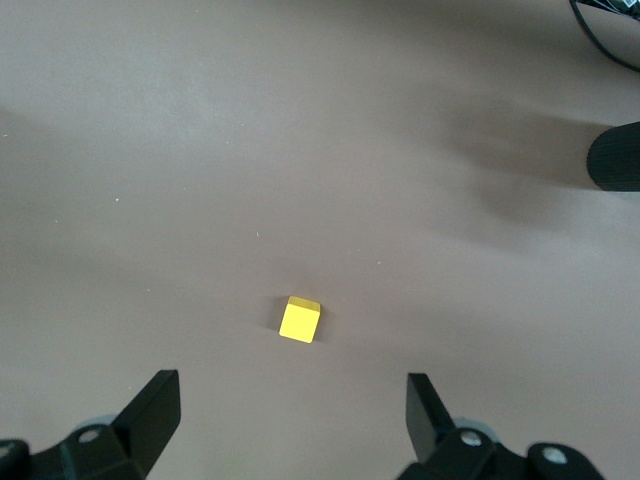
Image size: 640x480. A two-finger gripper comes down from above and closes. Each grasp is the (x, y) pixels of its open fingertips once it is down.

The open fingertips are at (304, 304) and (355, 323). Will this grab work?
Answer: No

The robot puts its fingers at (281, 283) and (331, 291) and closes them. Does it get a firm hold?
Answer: No

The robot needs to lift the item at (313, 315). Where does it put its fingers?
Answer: [[278, 311], [322, 322]]

